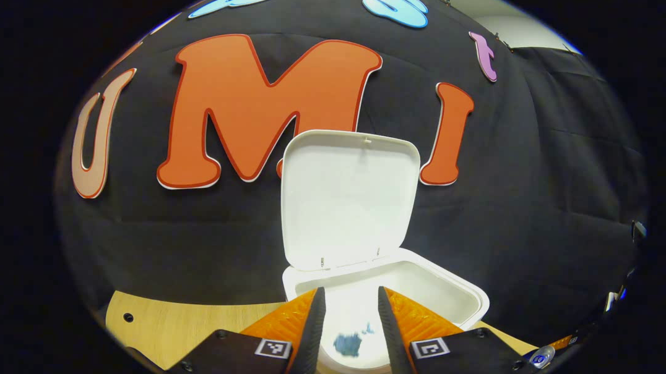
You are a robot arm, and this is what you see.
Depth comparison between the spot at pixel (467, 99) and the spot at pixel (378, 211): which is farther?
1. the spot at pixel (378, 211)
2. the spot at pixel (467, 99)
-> 2
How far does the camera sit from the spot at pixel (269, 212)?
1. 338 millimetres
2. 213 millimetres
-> 1
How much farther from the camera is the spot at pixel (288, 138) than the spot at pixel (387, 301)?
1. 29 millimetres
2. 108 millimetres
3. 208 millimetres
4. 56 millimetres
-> 3
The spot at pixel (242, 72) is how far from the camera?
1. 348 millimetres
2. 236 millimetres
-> 2
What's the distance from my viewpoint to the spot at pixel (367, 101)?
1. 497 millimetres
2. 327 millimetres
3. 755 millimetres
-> 2
